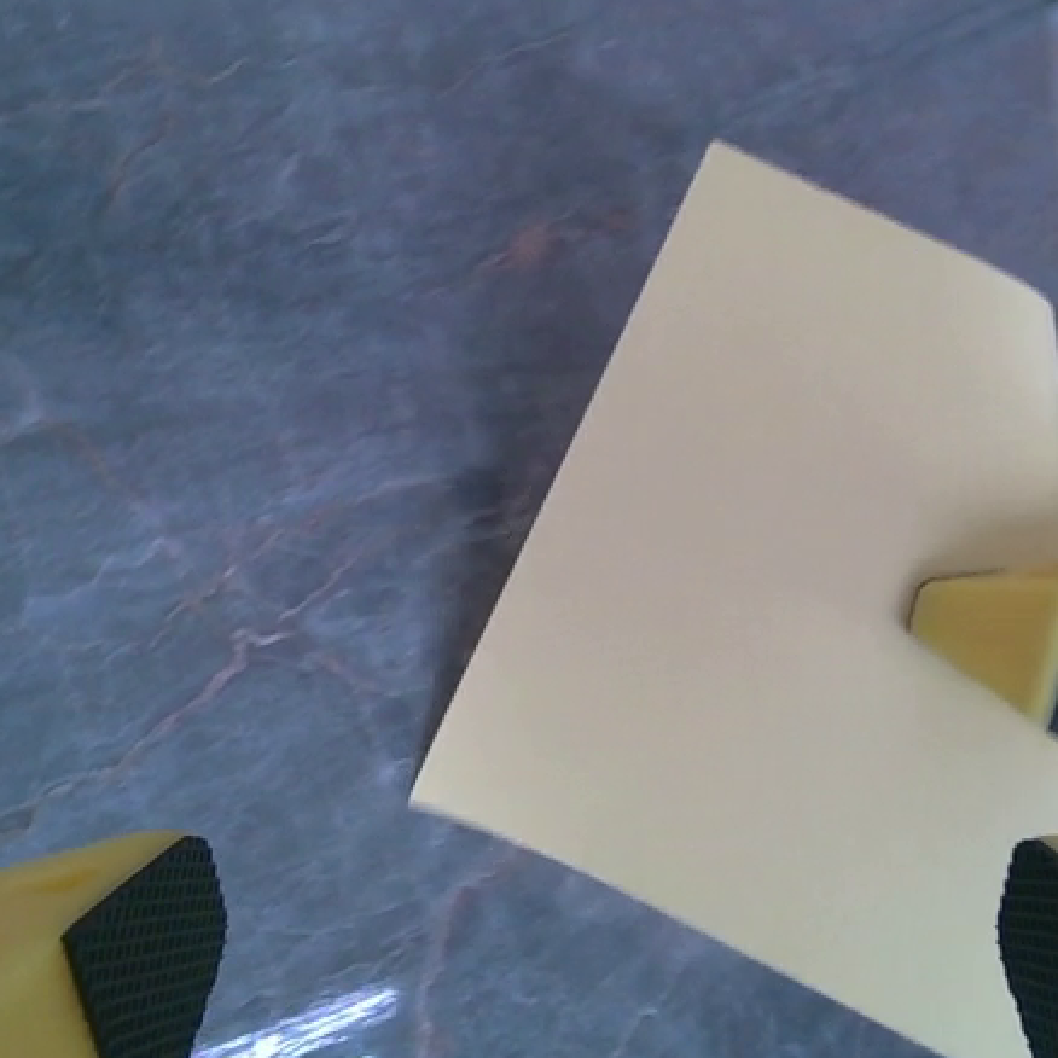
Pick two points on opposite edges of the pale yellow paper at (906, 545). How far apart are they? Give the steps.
Actual span ≈ 19.2 cm
Endpoints: (723, 940), (1027, 288)
Span in the image = √((1027 − 723)² + (940 − 288)²) = 719 px
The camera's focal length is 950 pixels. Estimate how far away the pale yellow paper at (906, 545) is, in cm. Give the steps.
Distance from the camera = focal length × actual span / span in the image = 950 × 19.2 / 719 = 25.4 cm
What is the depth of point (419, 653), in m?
0.259
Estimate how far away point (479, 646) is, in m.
0.248
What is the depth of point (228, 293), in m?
0.227
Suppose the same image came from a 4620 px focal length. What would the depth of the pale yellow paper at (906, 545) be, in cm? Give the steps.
Distance from the camera = focal length × actual span / span in the image = 4620 × 19.2 / 719 = 123.4 cm
